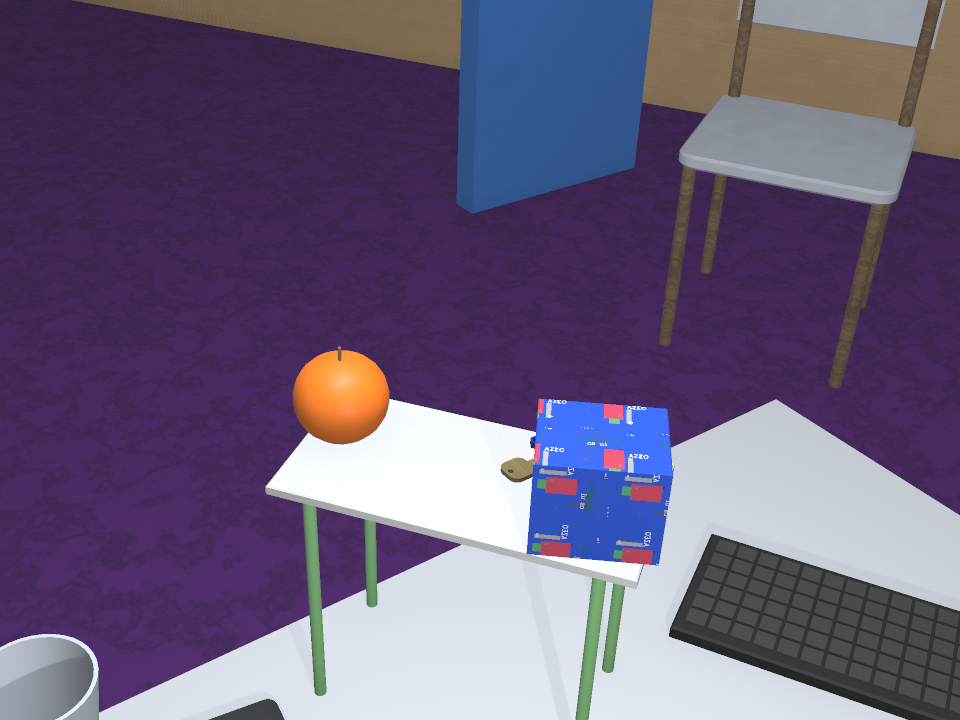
Pixel (x=338, y=528) has a depth from the camera of 203 cm.
The box at (x=600, y=482) has a depth from the camera of 69 cm.
The key at (x=517, y=469) has a depth from the camera of 79 cm.
